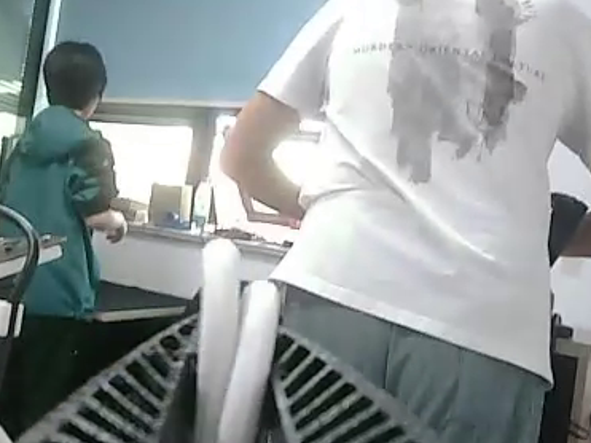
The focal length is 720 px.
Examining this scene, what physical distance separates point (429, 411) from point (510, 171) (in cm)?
28.9

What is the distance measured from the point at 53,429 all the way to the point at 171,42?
9.251ft

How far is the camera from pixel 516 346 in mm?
821

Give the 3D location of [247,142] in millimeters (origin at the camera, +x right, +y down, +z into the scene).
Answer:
(-67, -111, 1005)

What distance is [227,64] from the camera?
2.612 meters

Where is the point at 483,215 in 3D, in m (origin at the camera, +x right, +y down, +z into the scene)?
(0.214, -0.007, 0.829)

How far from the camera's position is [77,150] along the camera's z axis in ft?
5.722

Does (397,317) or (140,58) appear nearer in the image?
(397,317)

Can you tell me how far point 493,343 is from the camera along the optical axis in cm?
81.2

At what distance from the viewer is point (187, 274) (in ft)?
8.316

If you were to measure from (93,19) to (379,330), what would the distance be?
2.607m

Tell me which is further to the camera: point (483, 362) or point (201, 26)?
point (201, 26)

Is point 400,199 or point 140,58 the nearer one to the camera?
point 400,199

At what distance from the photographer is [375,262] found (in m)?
0.841

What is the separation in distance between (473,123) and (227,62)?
1892 millimetres

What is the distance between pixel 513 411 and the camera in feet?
2.709

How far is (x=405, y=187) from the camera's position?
842 mm

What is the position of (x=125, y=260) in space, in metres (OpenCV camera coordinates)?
(-0.643, 0.147, 2.705)

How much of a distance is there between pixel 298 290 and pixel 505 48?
0.377 m

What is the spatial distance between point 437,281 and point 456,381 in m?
0.112

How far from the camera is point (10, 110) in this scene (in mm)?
3168
